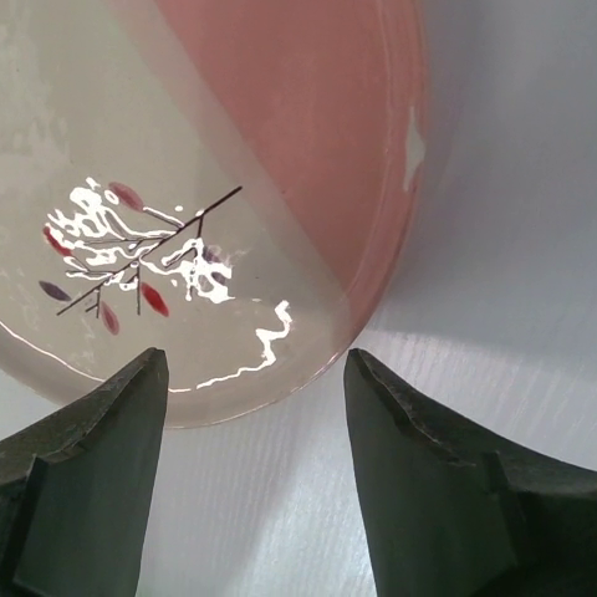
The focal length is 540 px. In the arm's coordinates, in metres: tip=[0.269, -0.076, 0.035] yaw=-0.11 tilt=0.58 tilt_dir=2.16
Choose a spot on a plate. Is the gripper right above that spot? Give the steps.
Plate: at (131, 162)
Going straight down, the gripper lands at: (282, 326)
Offset right in the picture ≈ -0.050 m
Offset up in the picture ≈ 0.047 m
Picture right, in the arm's axes = (cos(yaw), sin(yaw)) = (cos(-0.11), sin(-0.11)) = (0.994, -0.110)
Picture up, in the arm's axes = (-sin(yaw), cos(yaw)) = (0.110, 0.994)
Move = offset right * picture right + offset up * picture up = -0.050 * (0.994, -0.110) + 0.047 * (0.110, 0.994) = (-0.045, 0.052) m
Target = tip + move = (0.269, -0.076) + (-0.045, 0.052) = (0.224, -0.024) m
Distance to move = sqrt((-0.045)^2 + 0.052^2) = 0.069 m
Lined up (within 0.02 m)? 0.069 >= 0.02, so no
